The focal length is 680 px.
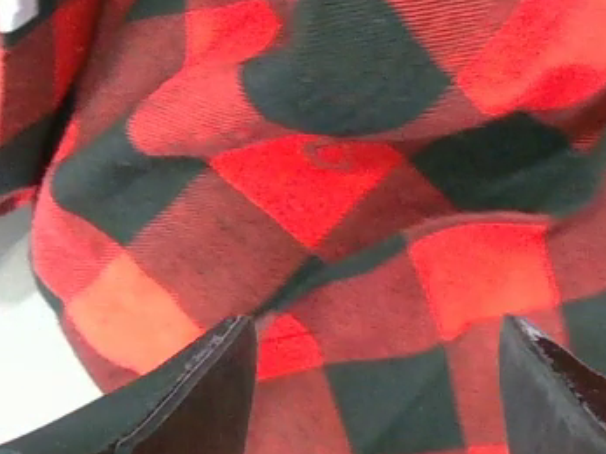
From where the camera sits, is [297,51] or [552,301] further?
[552,301]

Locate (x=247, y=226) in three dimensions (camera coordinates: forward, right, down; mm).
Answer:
(197, -15, 0)

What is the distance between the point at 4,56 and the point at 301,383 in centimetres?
12.1

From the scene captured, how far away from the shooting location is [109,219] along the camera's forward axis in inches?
7.85

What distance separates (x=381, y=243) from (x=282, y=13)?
77mm

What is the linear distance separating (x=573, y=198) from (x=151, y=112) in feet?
0.377

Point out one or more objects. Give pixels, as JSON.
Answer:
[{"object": "plaid cloth", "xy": [378, 142]}]

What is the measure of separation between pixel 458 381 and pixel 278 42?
113 millimetres

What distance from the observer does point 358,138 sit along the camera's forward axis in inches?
6.36

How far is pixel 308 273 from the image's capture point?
202 millimetres

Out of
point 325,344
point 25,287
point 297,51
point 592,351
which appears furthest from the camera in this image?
point 25,287

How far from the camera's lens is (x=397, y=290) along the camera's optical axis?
0.198 metres

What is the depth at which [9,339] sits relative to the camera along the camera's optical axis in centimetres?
35.8

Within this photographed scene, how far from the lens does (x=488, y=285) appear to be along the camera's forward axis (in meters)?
0.194

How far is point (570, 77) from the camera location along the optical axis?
0.151 m

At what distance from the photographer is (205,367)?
0.113m

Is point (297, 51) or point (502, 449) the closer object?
point (297, 51)

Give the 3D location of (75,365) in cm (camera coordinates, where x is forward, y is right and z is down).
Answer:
(33.3, -10.7, 6.6)
